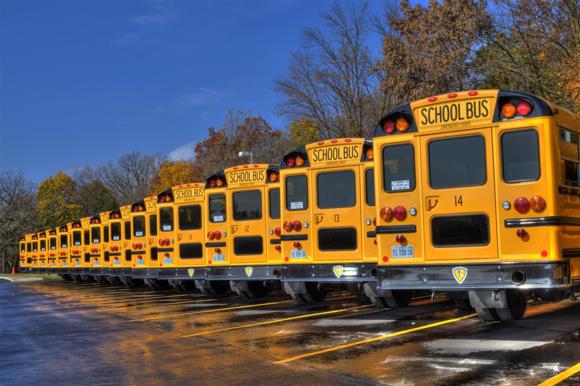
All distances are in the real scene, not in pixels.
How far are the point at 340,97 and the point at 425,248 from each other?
2098cm

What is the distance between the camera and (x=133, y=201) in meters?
64.2

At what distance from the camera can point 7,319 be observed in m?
12.8

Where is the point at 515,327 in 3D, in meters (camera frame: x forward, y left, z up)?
(8.49, -3.02, -1.80)

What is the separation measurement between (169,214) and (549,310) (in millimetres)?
10382

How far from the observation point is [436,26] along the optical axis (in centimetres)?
2180

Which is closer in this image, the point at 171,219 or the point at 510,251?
the point at 510,251

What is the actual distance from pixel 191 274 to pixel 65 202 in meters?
59.6

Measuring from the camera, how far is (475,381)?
18.6 feet

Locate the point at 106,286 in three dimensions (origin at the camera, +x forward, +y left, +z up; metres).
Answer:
(25.25, 7.34, -3.72)

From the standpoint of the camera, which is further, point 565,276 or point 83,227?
point 83,227

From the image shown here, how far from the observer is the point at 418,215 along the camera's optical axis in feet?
28.3

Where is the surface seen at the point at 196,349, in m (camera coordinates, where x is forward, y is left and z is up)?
(8.14, 1.20, -2.01)

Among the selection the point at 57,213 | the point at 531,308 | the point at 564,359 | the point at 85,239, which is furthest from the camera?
the point at 57,213

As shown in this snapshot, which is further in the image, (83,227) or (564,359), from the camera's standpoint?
(83,227)

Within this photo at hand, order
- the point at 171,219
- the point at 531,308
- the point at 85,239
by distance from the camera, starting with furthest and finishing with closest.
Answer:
the point at 85,239 → the point at 171,219 → the point at 531,308

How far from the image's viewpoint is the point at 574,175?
824 cm

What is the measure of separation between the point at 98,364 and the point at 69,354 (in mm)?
1032

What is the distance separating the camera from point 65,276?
110ft

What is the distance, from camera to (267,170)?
1399 cm

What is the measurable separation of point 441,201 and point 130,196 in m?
61.5

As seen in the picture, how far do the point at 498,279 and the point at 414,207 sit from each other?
1467 millimetres

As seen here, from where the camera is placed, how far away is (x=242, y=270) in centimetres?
1423
